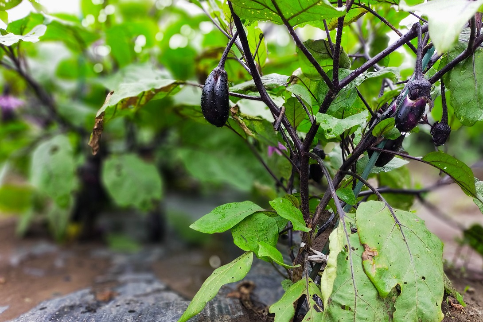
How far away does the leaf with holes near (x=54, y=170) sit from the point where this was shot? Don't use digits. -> eight hundred ninety-eight millimetres
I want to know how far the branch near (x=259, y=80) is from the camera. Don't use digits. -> five hundred millimetres
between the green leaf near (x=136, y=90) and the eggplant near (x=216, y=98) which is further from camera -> the green leaf
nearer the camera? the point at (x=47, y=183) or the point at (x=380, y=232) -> the point at (x=380, y=232)
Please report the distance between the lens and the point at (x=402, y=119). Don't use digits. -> four hundred forty-five millimetres
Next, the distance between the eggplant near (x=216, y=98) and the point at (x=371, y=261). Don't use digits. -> two hundred fifty-three millimetres
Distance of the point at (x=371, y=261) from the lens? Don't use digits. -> four hundred fifty millimetres
